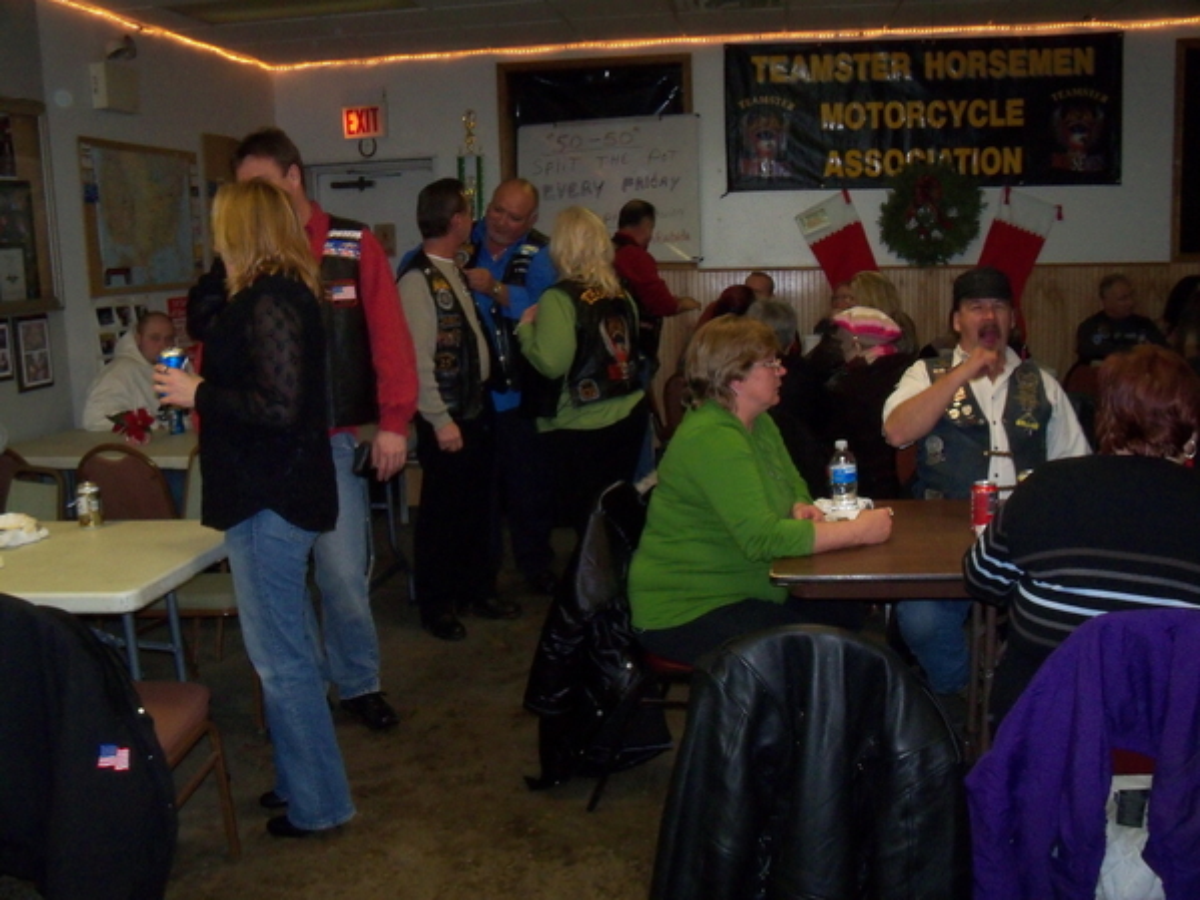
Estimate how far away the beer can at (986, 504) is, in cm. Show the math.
Endpoints: (977, 481), (977, 535)
True size ~ 14.1 cm
Apparent size = 535 - 481 = 54 px
Focal length ~ 1210 px
Distance from the camera = focal length * true size / apparent size = 1210 * 14.1 / 54 = 315.9 cm
